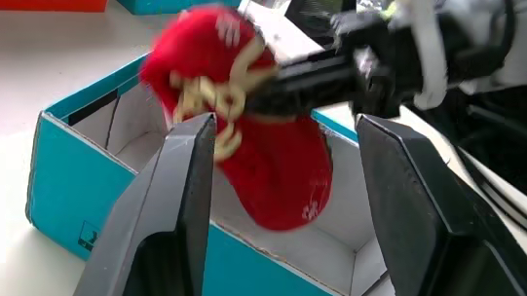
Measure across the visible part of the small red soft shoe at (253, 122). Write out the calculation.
Physical size ≈ 13.3 cm
Edge pixels: (172, 21), (321, 208)
Size in pixels = √((321 - 172)² + (208 - 21)²) = 239 px
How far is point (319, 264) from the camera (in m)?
0.267
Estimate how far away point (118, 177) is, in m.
0.172
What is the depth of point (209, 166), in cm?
9.0
